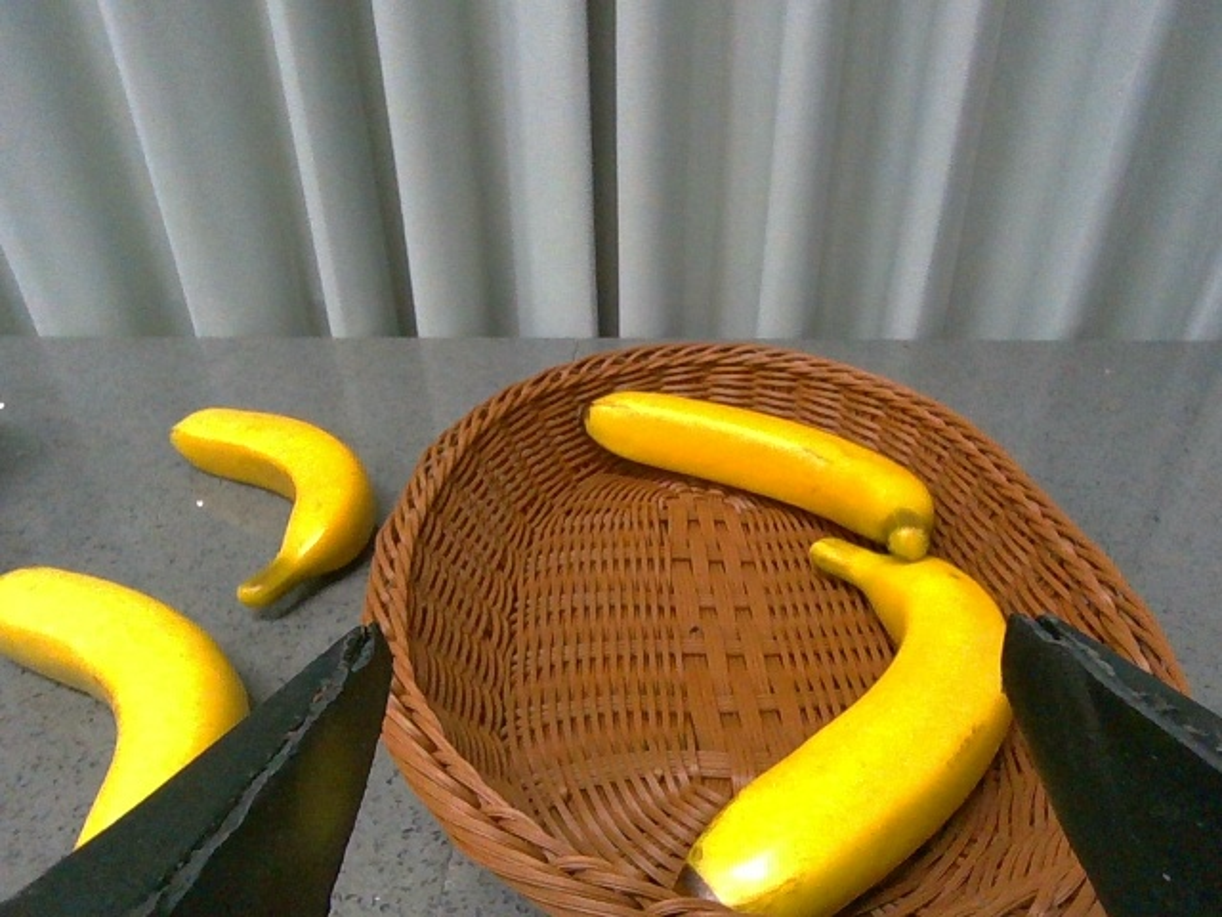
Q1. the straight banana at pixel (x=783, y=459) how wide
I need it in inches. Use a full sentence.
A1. A gripper closing on the straight banana at pixel (x=783, y=459) needs an opening of about 1.5 in.

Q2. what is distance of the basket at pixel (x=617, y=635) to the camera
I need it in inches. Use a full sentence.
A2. Seen from the camera, the basket at pixel (x=617, y=635) lies at a depth of 12.5 in.

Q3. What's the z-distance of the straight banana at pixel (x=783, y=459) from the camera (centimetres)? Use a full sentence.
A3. The straight banana at pixel (x=783, y=459) appears at a camera distance of 37.0 cm.

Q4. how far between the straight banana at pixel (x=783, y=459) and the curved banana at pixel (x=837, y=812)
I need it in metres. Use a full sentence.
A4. In the real scene, the straight banana at pixel (x=783, y=459) and the curved banana at pixel (x=837, y=812) are separated by 0.196 m, point to point.

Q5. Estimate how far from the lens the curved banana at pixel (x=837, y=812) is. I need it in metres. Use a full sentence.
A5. Relative to the camera, the curved banana at pixel (x=837, y=812) sits at a depth of 0.202 m.

